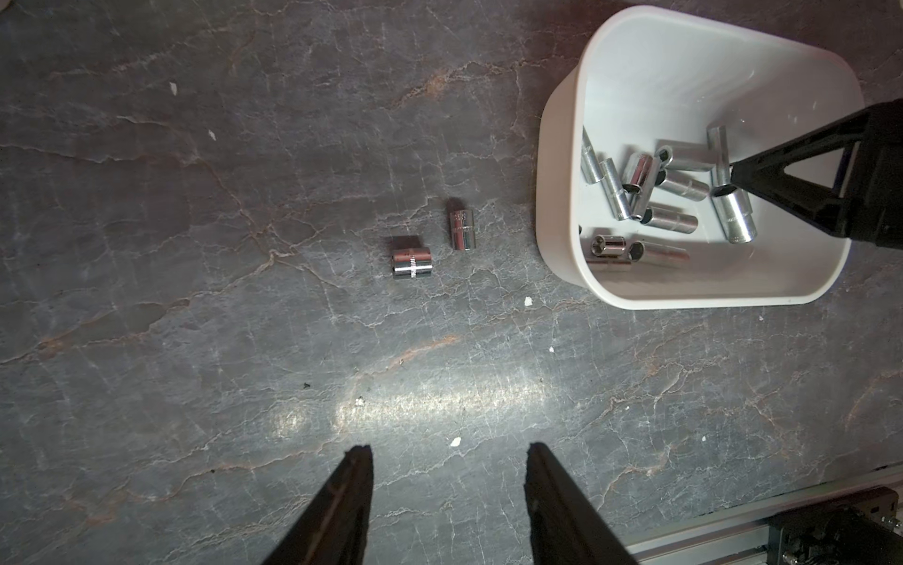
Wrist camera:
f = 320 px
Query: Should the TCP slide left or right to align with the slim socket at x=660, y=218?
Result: right
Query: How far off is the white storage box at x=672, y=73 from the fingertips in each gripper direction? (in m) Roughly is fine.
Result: right by 0.17, up by 0.11, forward by 0.21
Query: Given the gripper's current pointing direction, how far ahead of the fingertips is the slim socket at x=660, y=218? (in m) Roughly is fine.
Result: 0.19
